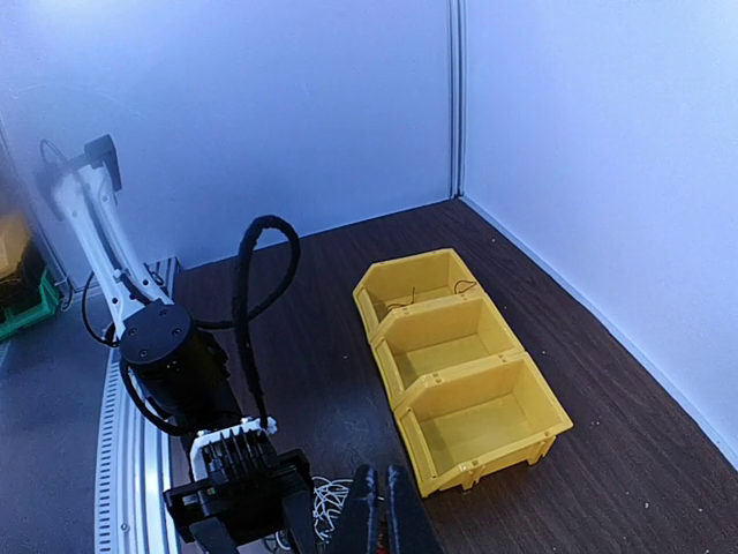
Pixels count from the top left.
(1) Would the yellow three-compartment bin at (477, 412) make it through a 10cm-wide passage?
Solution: no
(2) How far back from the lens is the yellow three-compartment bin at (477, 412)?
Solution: About 48.5cm from the camera.
